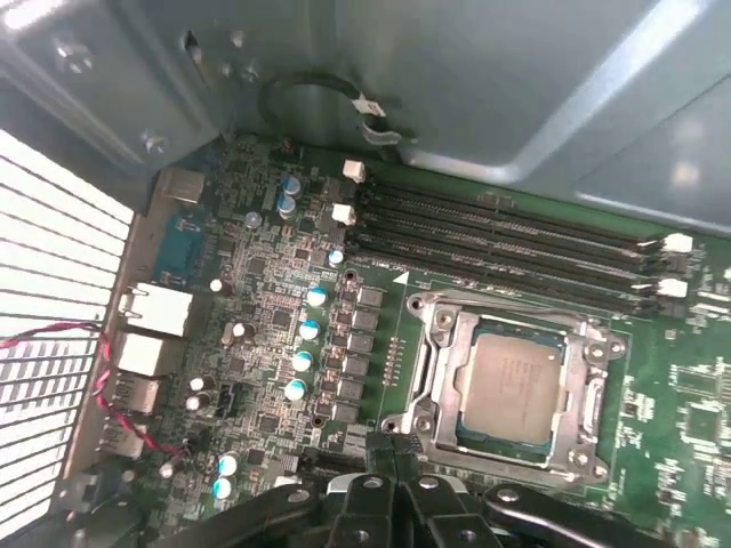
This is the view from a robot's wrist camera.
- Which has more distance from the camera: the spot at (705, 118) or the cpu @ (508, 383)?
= cpu @ (508, 383)
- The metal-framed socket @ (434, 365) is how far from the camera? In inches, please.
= 7.9
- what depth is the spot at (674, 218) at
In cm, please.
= 21.4
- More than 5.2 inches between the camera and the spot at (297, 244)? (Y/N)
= Y
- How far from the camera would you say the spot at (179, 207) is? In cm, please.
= 20.0
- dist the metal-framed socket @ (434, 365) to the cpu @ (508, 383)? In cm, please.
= 3.3
